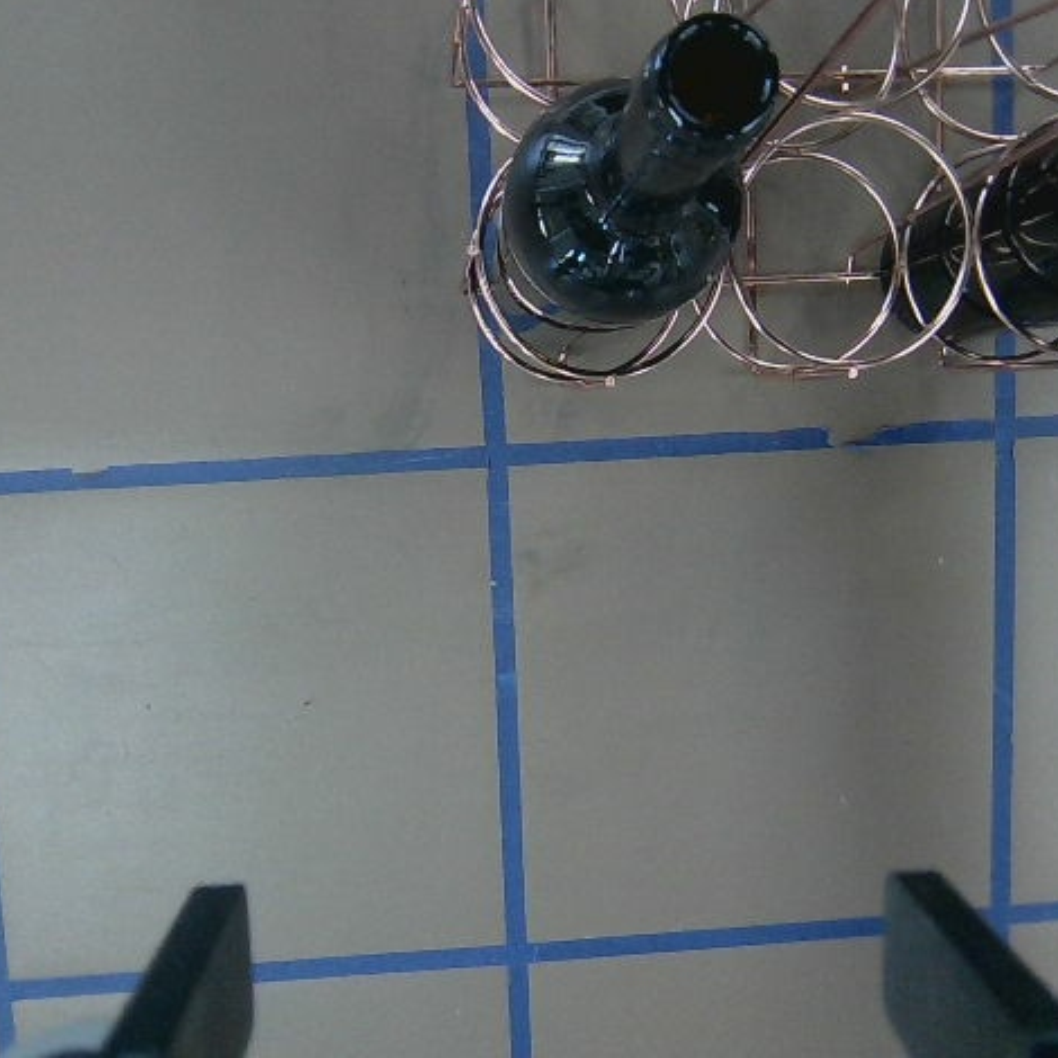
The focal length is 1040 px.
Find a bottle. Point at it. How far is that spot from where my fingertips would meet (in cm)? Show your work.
Where the fingertips would meet: at (561, 901), depth: about 16.0 cm
Bottle: at (624, 192), depth: about 27.3 cm
Forward = object depth - fingertip depth = 27.3 - 16.0 = 11.3 cm
Right of the fingertips: about 2.4 cm
Down from the fingertips: about -14.4 cm
Straight-line distance = sqrt(forward^2 + right^2 + down^2) = sqrt(11.3^2 + 2.4^2 + (-14.4)^2) = 18.5 cm
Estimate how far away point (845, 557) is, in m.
0.486
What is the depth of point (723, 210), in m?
0.298
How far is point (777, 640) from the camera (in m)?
0.489
